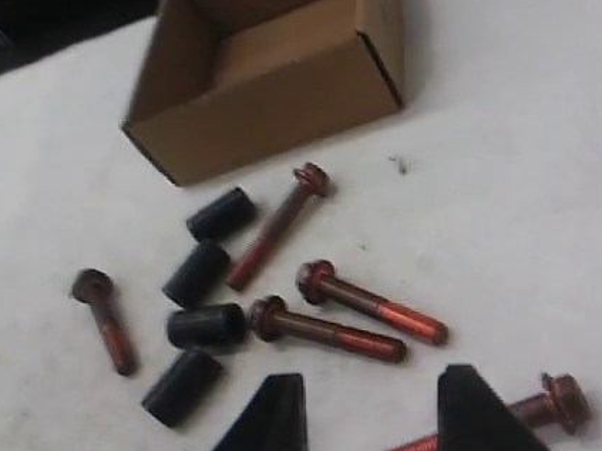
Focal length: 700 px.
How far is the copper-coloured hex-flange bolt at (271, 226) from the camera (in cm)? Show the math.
True size ≈ 7.1 cm
Edge pixels: (226, 278), (321, 170)
Size in the image = sqrt((321 - 226)^2 + (278 - 170)^2) = 144 px
Depth = focal length * true size / size in the image = 700 * 7.1 / 144 = 34.5 cm
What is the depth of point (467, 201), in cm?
31.1
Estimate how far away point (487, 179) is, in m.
0.31
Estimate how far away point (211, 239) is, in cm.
35.4
